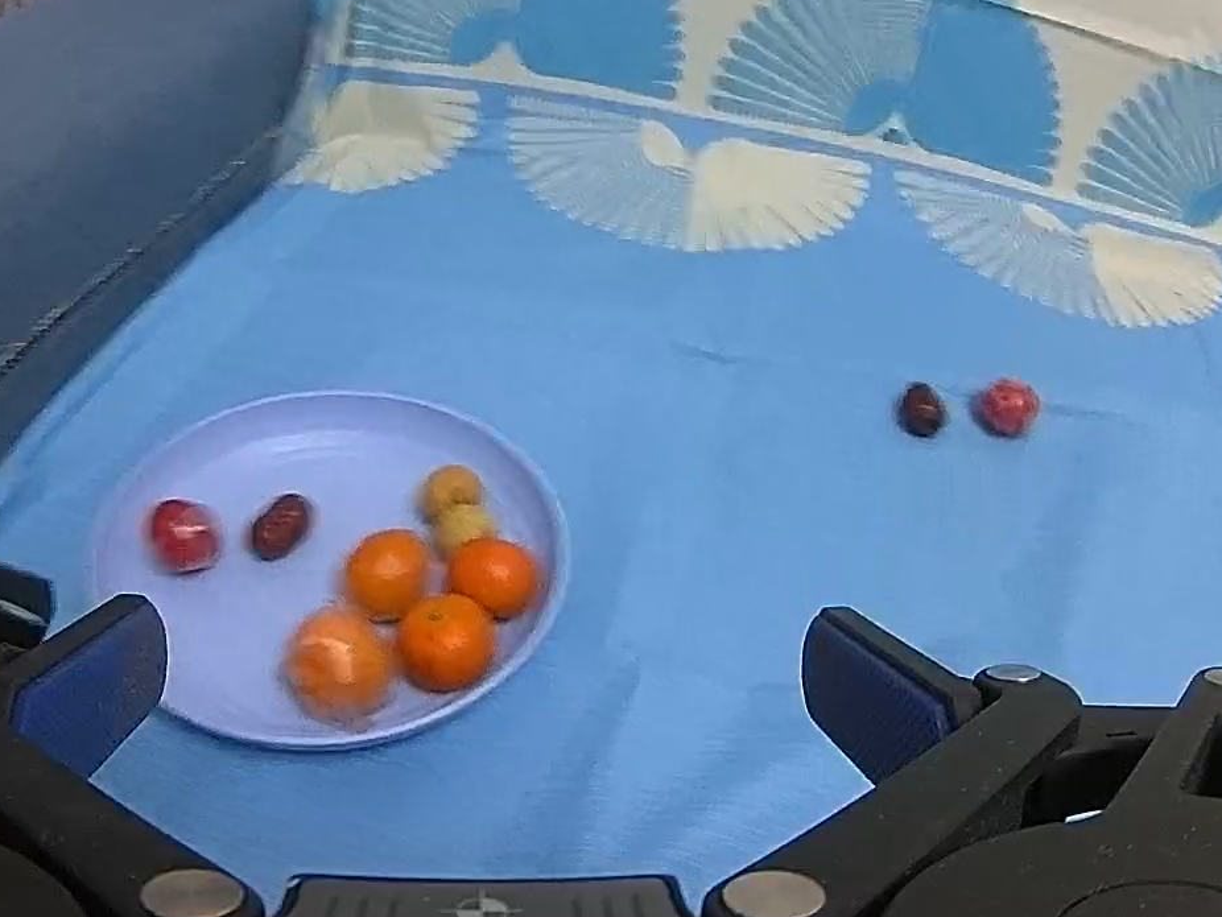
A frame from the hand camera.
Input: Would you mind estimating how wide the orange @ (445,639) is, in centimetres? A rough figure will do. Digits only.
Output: 4
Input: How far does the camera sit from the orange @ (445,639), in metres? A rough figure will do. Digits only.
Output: 0.36
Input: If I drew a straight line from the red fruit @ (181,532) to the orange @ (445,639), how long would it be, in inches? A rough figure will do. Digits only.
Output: 5
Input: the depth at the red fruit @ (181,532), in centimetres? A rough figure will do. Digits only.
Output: 40
